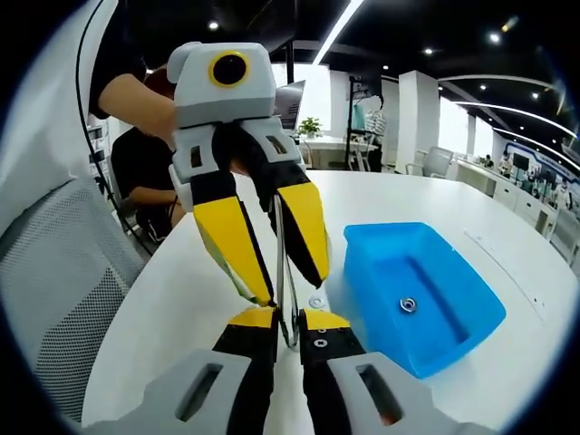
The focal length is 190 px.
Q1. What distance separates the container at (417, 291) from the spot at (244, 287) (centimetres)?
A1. About 20cm

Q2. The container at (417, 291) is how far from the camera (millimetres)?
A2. About 170mm

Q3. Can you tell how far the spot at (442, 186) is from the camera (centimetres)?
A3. About 58cm

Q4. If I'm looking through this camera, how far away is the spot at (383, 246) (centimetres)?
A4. About 21cm

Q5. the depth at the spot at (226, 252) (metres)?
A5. About 0.07m

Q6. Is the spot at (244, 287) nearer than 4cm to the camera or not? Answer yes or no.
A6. No

